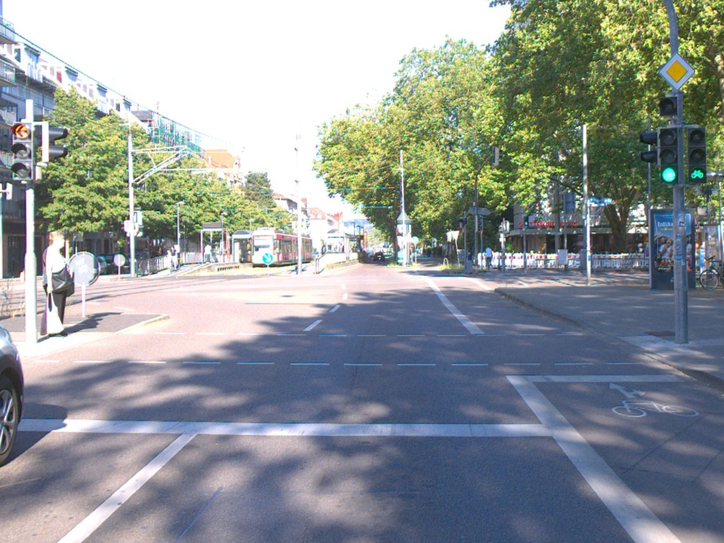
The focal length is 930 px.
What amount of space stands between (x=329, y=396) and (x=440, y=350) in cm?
450

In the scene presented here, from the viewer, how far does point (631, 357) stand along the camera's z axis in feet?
42.0

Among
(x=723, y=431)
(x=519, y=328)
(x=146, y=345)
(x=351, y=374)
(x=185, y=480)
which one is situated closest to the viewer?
(x=185, y=480)

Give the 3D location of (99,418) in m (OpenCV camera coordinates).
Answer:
(-2.34, 1.24, 8.49)

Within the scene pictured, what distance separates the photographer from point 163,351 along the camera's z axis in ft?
45.3

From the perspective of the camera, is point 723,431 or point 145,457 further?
point 723,431

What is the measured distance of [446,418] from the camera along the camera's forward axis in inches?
334

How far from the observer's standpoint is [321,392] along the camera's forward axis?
10.1 m

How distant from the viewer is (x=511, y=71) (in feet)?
115

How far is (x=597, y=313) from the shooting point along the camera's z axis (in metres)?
20.0

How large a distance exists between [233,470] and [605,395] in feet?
15.1

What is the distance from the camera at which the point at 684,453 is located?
276 inches

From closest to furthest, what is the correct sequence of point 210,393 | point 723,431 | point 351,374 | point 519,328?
point 723,431 < point 210,393 < point 351,374 < point 519,328

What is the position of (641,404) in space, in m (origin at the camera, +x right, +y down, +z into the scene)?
(2.78, 1.27, 9.11)

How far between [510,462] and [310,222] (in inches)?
1919

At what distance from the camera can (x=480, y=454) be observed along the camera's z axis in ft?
23.3

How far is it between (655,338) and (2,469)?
1105 cm

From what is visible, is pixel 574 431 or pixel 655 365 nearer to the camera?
pixel 574 431

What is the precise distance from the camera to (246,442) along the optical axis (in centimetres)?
756

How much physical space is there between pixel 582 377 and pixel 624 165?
54.7 meters

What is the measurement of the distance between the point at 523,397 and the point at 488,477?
10.9 feet

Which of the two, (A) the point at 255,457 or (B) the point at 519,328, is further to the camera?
(B) the point at 519,328

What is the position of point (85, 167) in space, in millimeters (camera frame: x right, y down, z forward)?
(-21063, -7601, 72330)
